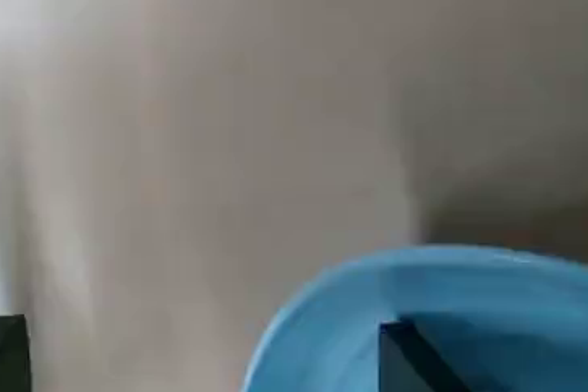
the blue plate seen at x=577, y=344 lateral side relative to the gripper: right
